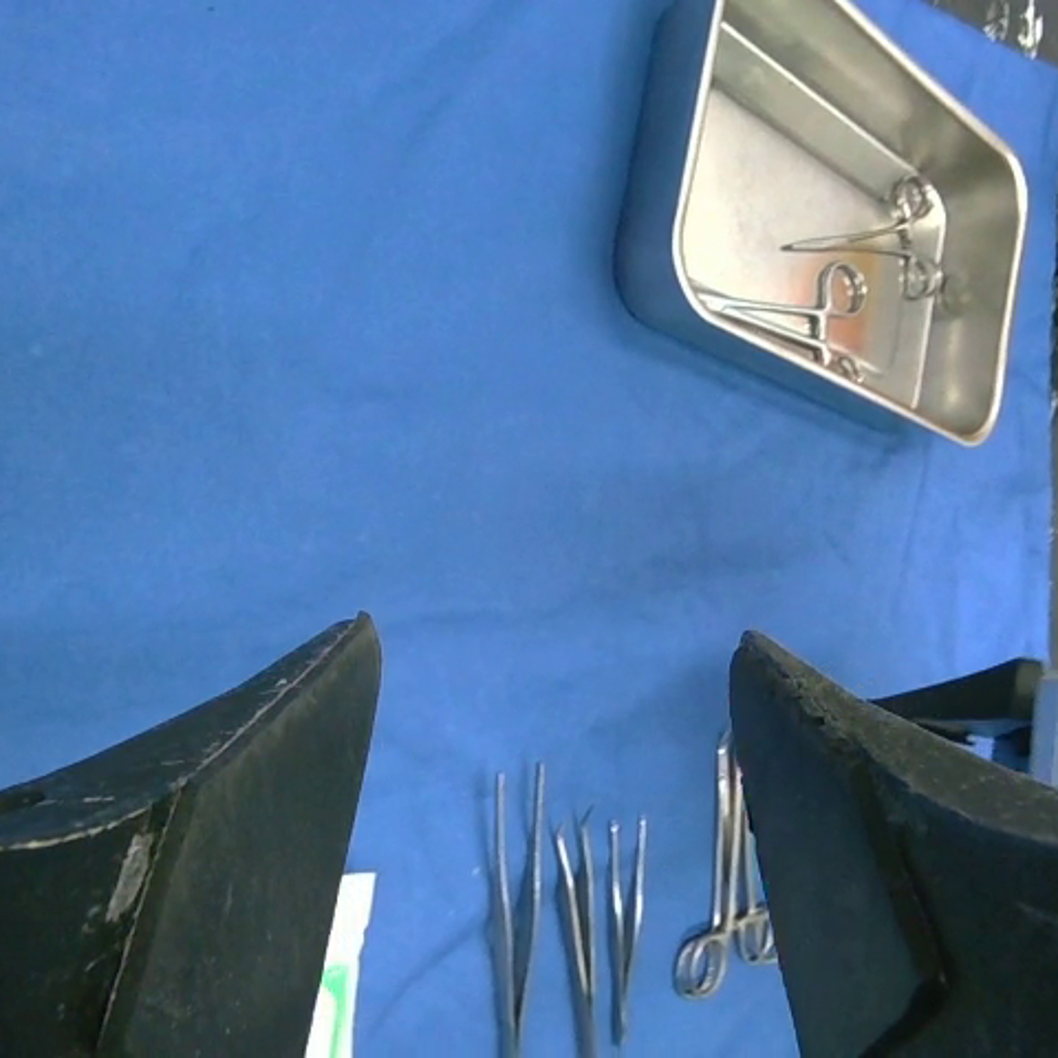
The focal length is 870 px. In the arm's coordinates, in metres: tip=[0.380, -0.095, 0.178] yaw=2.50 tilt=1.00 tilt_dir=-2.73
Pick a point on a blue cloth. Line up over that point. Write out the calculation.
Blue cloth: pixel (258, 351)
Where the gripper would land: (255, 573)
Gap right in the picture ~ 0.002 m
Gap up in the picture ~ 0.070 m
Picture right, in the arm's axes = (cos(yaw), sin(yaw)) = (cos(2.50), sin(2.50)) = (-0.801, 0.598)
Picture up, in the arm's axes = (-sin(yaw), cos(yaw)) = (-0.598, -0.801)
Move = gap right * picture right + gap up * picture up = 0.002 * (-0.801, 0.598) + 0.070 * (-0.598, -0.801) = (-0.043, -0.055) m
Target = tip + move = (0.380, -0.095) + (-0.043, -0.055) = (0.337, -0.150) m
Length of the move = sqrt((-0.043)**2 + (-0.055)**2) = 0.070 m
Lined up before the move (within 0.02 m)? 0.070 >= 0.02, so no
